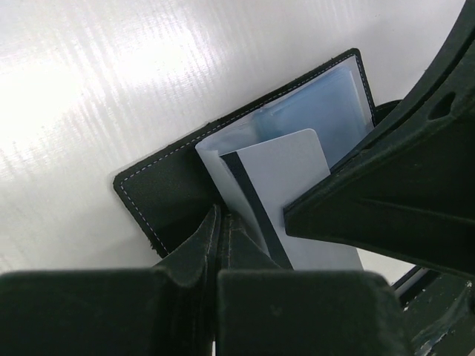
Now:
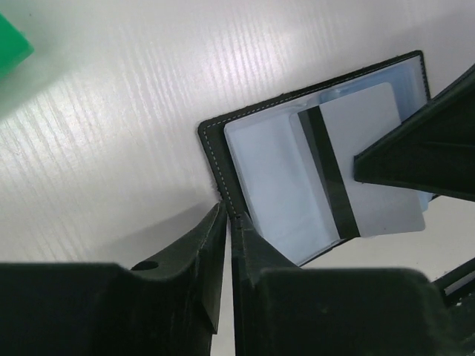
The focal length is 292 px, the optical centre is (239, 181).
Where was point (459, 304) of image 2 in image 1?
[406, 308]
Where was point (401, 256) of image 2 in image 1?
hidden
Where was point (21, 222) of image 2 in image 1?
out of view
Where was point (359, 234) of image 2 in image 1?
hidden
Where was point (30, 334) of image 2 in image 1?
on the gripper
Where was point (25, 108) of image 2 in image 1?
out of view
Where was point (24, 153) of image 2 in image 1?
out of view
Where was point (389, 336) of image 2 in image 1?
on the gripper
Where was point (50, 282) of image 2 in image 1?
on the gripper
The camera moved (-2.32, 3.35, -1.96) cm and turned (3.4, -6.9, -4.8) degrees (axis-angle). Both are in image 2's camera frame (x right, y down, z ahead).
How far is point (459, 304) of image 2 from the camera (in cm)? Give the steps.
Match in image 1: (406, 308)
Lens distortion: small
With the camera's turn undone = (406, 308) rotated by (-3.4, 6.9, 4.8) degrees = (449, 357)
Disparity in y = 357 - 304 = 53 px
Pixels from centre = 357 - 181 = 176 px
Depth = (focal length · move down - pixels from centre · move ahead) / disparity = (292 · 3.35 - 176 · (-1.96)) / 53 = (978.2 - (-344.96)) / 53 = 1323.16 / 53 = 25.0 cm
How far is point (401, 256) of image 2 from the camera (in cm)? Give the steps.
Match in image 1: hidden, so can't triangulate
Depth ≈ 21.4 cm
